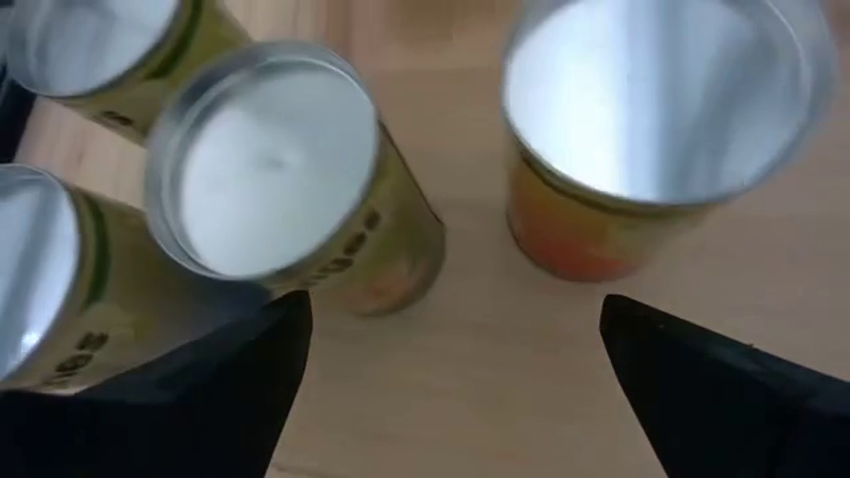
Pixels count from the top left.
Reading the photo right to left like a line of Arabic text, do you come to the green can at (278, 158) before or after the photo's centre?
After.
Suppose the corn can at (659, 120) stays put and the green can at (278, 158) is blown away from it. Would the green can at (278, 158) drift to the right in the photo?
No.
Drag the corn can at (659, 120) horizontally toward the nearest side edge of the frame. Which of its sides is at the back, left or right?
Left.
